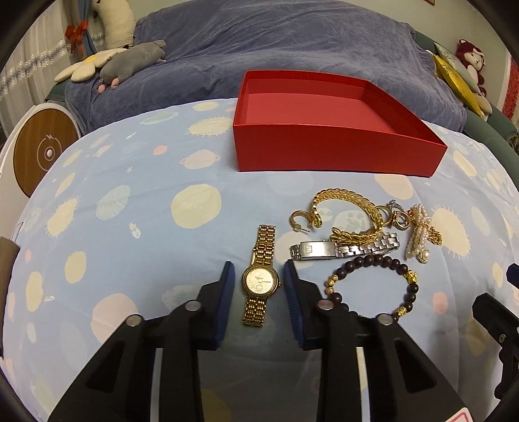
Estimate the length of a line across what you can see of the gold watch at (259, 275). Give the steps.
Real size: about 2.1 cm
Edge pixels: (242, 276), (277, 275)
Size in pixels = sqrt((277 - 242)^2 + (276 - 275)^2) = 35 px
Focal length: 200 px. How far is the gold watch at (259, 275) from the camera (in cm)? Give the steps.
Depth = focal length * real size / size in pixels = 200 * 2.1 / 35 = 12.0 cm
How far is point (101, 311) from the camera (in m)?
0.103
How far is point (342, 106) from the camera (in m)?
0.294
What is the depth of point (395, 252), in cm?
13.1
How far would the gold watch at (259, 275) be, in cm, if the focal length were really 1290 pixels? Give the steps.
Depth = focal length * real size / size in pixels = 1290 * 2.1 / 35 = 77.4 cm
